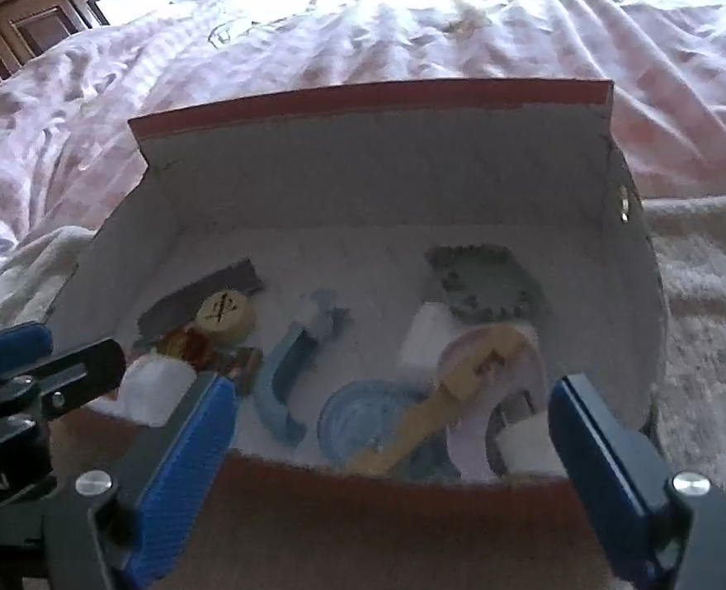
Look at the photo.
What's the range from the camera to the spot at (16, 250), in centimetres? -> It's about 41 centimetres away.
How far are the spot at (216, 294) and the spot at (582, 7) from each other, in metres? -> I get 0.46 metres.
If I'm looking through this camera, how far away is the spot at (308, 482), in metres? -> Estimated at 0.16 metres.
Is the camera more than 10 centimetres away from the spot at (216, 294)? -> Yes.
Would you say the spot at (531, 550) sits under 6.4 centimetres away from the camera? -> No.
